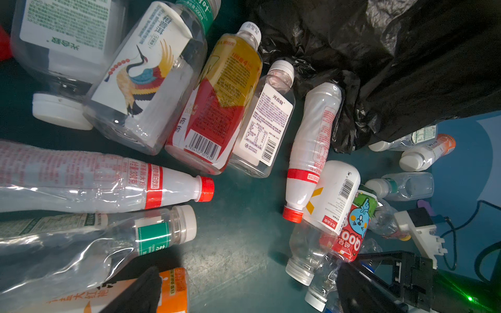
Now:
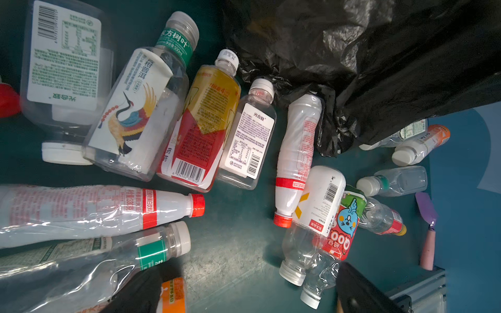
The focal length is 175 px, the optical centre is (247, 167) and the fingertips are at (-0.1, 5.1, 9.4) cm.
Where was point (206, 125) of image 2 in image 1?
[226, 98]
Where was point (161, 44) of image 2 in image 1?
[181, 3]
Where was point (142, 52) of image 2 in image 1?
[160, 5]
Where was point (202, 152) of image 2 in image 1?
[219, 127]
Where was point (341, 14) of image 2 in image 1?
out of view
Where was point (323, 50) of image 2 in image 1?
[363, 24]
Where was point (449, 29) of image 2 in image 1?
out of view
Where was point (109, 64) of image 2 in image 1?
[120, 19]
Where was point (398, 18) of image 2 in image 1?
out of view
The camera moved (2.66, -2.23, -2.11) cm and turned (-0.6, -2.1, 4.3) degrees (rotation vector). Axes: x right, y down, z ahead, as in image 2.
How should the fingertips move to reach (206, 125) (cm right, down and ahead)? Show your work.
Match in image 1: (226, 98)
Lens distortion: small
Corrected for the turn = (226, 98) rotated by (0.6, 2.1, -4.3) degrees = (227, 98)
Parallax in y = 98 - 125 = -27 px
Pixels from centre = 98 - 167 = -69 px
Depth = (focal length * move down - pixels from centre * move ahead) / parallax = (175 * (-2.23) - (-69) * (-2.11)) / (-27) = (-390.25 - 145.59) / (-27) = -535.84 / (-27) = 19.8 cm
Right of the camera ≈ -4.6 cm
Down from the camera ≈ -4.5 cm
Offset = (right, down, depth) - fingertips = (-4.6, -4.5, 19.8) - (-0.1, 5.1, 9.4) = (-4.5, -9.6, 10.4) cm
Is that point where the fingertips would close? no
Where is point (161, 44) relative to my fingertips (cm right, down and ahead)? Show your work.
Match in image 1: (181, 3)
Lens distortion: small
Corrected for the turn = (181, 3) rotated by (0.6, 2.1, -4.3) degrees = (176, 7)
Parallax in y = 7 - 44 = -37 px
Pixels from centre = 7 - 167 = -160 px
Depth = (focal length * move down - pixels from centre * move ahead) / parallax = (175 * (-2.23) - (-160) * (-2.11)) / (-37) = (-390.25 - 337.6) / (-37) = -727.85 / (-37) = 19.7 cm
Right of the camera ≈ -9.7 cm
Down from the camera ≈ -13.1 cm
Offset = (right, down, depth) - fingertips = (-9.7, -13.1, 19.7) - (-0.1, 5.1, 9.4) = (-9.6, -18.2, 10.3) cm
Is that point where the fingertips would close? no
